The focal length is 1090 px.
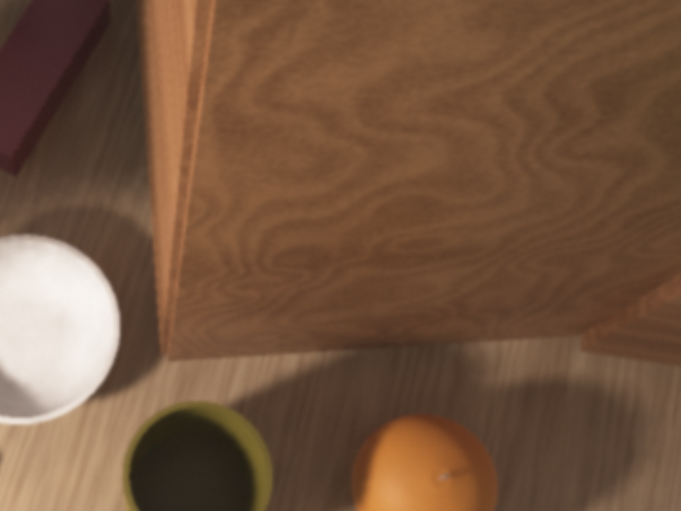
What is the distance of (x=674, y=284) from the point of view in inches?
21.24

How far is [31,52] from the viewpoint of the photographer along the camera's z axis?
61.1 cm

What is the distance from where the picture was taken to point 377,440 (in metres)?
0.558

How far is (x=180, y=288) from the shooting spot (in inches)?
18.22

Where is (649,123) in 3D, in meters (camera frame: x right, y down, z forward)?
(0.092, -0.039, 0.351)

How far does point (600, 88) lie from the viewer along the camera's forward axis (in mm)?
321

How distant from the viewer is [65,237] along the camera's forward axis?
0.610 metres

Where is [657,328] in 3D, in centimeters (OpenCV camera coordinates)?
(15.7, 3.8, 58.5)

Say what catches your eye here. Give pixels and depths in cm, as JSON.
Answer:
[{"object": "mug", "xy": [188, 485], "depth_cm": 57.6}]

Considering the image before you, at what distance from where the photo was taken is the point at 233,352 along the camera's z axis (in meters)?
0.595

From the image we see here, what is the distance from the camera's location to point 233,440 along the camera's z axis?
55.5 centimetres
